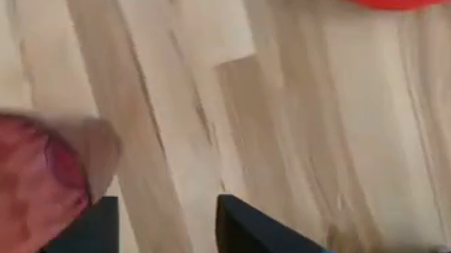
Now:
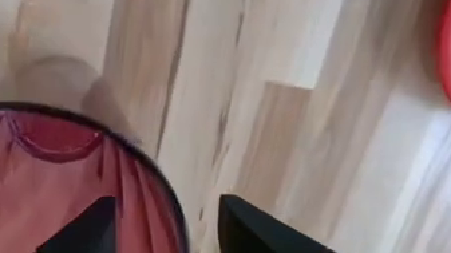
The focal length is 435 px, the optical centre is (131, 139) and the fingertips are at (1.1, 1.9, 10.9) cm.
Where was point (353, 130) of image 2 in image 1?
[311, 68]
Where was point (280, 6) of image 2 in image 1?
[193, 6]
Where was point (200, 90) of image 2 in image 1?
[170, 95]
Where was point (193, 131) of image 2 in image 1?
[181, 126]
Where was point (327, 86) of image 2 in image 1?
[265, 46]
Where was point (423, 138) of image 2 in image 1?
[379, 45]
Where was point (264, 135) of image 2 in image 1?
[237, 105]
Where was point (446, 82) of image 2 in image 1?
out of view
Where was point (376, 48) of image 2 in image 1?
[287, 2]
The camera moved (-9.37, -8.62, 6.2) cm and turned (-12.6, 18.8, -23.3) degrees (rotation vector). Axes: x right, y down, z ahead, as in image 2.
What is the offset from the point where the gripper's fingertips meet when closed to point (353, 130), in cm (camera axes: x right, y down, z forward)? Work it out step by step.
In image 1: (311, 68)
Lens distortion: small
Without the rotation = (311, 68) rotated by (12.6, -18.8, 23.3) degrees = (198, 25)
Disparity in x = 198 - 353 = -155 px
Pixels from centre = 198 - 131 = 67 px
Depth = (focal length * move right - pixels from centre * move ahead) / disparity = (435 * (-9.37) - 67 * 6.2) / (-155) = (-4075.95 - 415.4) / (-155) = -4491.35 / (-155) = 29.0 cm
Right of the camera = (x - centre x) * depth / focal length = (353 - 131) * 29.0 / 435 = 14.8 cm
Down from the camera = (y - centre y) * depth / focal length = (130 - 139) * 29.0 / 435 = -0.6 cm
From the fingertips = (right, down, depth) - fingertips = (14.8, -0.6, 29.0) - (1.1, 1.9, 10.9) = (13.7, -2.5, 18.1) cm
Between the fingers? no
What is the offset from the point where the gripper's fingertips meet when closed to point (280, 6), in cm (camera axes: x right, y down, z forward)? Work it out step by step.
In image 1: (193, 6)
Lens distortion: small
Without the rotation = (193, 6) rotated by (12.6, -18.8, 23.3) degrees = (124, -93)
Disparity in x = 124 - 280 = -156 px
Pixels from centre = 124 - 131 = -7 px
Depth = (focal length * move right - pixels from centre * move ahead) / disparity = (435 * (-9.37) - (-7) * 6.2) / (-156) = (-4075.95 - (-43.4)) / (-156) = -4032.55 / (-156) = 25.8 cm
Right of the camera = (x - centre x) * depth / focal length = (280 - 131) * 25.8 / 435 = 8.8 cm
Down from the camera = (y - centre y) * depth / focal length = (6 - 139) * 25.8 / 435 = -7.9 cm
From the fingertips = (right, down, depth) - fingertips = (8.8, -7.9, 25.8) - (1.1, 1.9, 10.9) = (7.7, -9.8, 14.9) cm
Between the fingers? no
